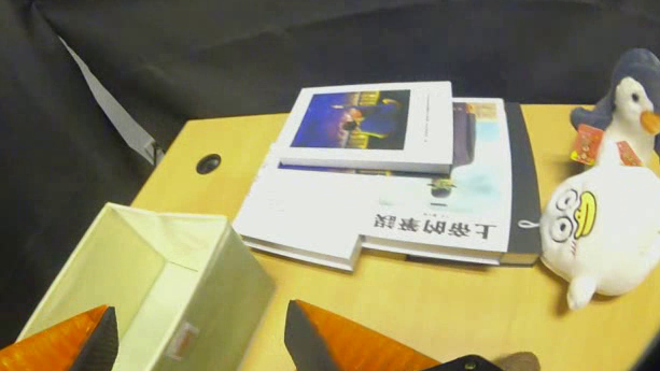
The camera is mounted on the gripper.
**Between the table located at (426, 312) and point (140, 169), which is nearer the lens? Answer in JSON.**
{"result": "table located at (426, 312)"}

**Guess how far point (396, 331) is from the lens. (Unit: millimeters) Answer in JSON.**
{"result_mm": 360}

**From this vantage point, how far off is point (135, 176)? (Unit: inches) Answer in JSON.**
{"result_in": 38.7}

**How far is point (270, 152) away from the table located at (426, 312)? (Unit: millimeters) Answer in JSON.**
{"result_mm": 328}

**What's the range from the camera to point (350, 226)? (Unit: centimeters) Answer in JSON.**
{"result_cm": 38.6}

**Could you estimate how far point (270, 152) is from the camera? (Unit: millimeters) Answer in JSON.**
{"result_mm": 508}

